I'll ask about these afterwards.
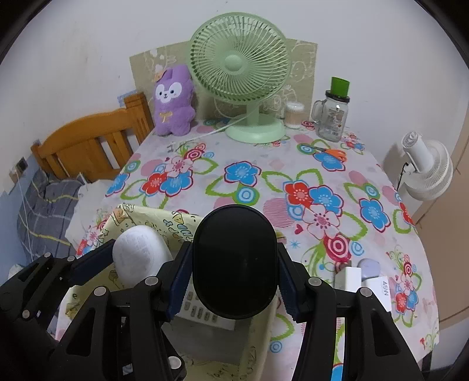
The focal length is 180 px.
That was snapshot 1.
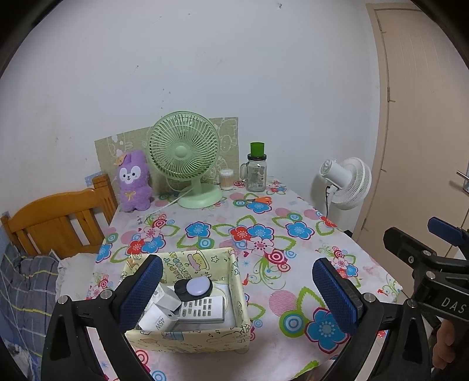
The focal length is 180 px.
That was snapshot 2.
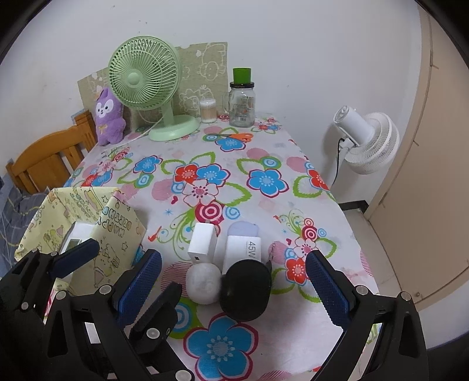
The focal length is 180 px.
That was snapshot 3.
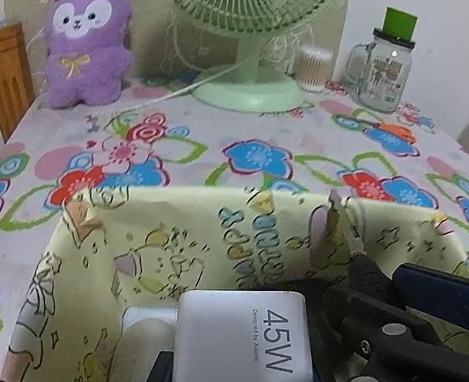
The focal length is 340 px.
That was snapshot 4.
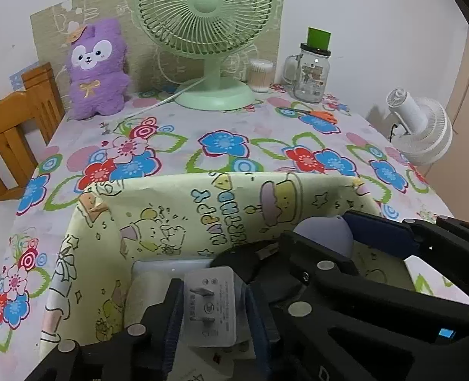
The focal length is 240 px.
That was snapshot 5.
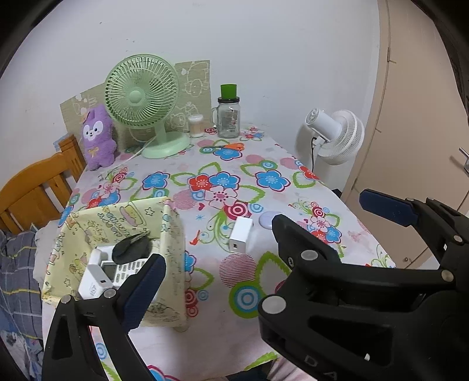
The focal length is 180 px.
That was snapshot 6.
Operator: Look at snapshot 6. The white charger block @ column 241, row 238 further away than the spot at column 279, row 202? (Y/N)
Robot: N.
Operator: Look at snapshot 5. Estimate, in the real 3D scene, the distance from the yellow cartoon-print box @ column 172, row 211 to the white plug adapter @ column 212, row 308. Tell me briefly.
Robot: Roughly 7 centimetres.
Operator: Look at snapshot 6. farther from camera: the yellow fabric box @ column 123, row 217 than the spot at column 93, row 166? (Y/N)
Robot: N.
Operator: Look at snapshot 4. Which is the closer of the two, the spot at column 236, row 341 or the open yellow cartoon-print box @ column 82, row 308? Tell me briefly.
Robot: The closer one is the spot at column 236, row 341.
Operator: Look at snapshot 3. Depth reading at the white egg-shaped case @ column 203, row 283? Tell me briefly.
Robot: Roughly 19 centimetres.
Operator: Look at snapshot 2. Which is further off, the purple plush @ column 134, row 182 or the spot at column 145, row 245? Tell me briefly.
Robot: The purple plush @ column 134, row 182.
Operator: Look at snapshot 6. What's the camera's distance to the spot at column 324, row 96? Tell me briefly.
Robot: The depth is 73 centimetres.
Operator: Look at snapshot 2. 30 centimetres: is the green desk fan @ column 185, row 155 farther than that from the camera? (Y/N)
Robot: Y.
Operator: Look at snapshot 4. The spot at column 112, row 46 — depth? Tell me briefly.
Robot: The depth is 44 centimetres.
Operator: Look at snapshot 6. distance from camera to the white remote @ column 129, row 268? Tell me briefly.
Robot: The depth is 21 centimetres.
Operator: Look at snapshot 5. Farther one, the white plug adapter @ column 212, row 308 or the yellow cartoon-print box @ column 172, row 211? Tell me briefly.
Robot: It's the yellow cartoon-print box.
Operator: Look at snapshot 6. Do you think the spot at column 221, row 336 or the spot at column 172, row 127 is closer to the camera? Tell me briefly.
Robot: The spot at column 221, row 336 is closest.
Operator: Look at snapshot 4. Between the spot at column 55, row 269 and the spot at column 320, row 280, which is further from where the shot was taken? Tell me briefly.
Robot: The spot at column 320, row 280, it's more distant.
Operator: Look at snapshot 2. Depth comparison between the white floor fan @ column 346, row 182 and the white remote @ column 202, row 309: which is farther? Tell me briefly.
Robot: The white floor fan, it's more distant.
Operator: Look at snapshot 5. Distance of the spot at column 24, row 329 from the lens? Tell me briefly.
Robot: 12 centimetres.
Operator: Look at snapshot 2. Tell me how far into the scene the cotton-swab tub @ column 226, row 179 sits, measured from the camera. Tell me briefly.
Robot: I'd estimate 71 centimetres.
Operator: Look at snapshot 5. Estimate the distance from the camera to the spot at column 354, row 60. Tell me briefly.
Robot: Around 61 centimetres.
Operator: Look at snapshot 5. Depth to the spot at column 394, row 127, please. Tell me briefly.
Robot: It's roughly 66 centimetres from the lens.
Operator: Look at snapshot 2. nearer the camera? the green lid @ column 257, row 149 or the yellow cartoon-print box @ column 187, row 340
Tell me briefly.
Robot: The yellow cartoon-print box is nearer the lens.
